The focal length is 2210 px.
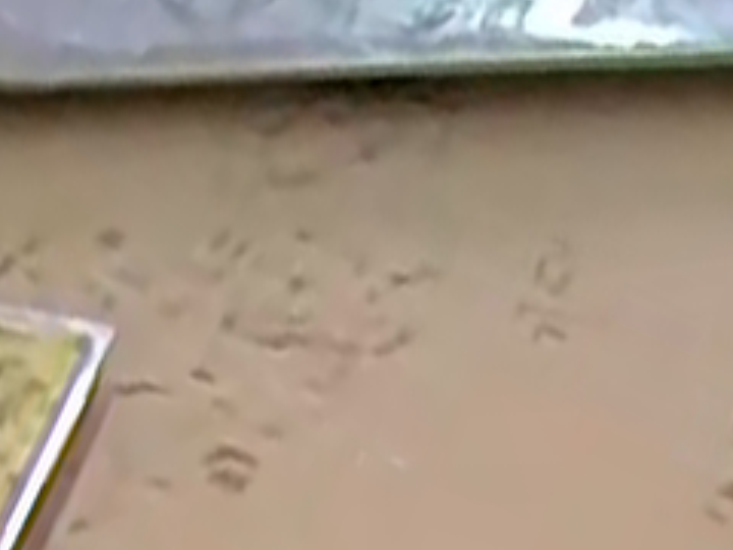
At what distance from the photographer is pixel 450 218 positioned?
51.6cm

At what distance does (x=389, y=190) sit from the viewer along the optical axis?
0.52 m

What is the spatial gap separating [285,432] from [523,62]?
11.5 centimetres

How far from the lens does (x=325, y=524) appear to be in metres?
0.46

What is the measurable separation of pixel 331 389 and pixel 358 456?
0.073 ft

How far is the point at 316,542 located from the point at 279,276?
0.261ft

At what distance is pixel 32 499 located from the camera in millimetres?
456

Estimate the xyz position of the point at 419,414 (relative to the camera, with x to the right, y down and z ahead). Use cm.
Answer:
(1.2, 3.0, 48.3)

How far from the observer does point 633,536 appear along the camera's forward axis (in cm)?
46.3

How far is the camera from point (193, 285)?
51.3 cm

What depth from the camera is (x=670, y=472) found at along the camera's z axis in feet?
1.55

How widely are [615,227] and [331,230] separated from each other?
0.07 meters

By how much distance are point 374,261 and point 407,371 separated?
0.107 feet

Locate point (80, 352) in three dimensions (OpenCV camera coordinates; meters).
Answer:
(-0.061, 0.017, 0.476)

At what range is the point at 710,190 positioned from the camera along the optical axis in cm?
51.0

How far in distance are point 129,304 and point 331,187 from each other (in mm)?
56

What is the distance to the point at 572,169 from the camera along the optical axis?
51.7 cm

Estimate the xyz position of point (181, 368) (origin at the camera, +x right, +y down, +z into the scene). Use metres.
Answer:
(-0.041, 0.021, 0.497)
